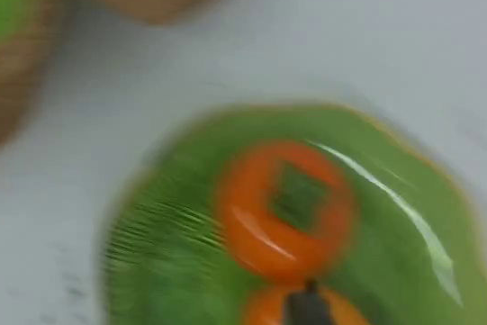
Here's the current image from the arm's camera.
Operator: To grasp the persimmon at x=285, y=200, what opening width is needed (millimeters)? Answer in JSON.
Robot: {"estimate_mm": 83}
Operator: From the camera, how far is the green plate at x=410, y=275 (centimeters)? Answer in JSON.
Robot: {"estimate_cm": 52.3}
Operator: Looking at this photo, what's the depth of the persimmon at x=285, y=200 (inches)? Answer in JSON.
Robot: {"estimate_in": 19.2}
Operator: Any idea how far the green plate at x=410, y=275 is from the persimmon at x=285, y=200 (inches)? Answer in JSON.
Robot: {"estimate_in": 4.1}
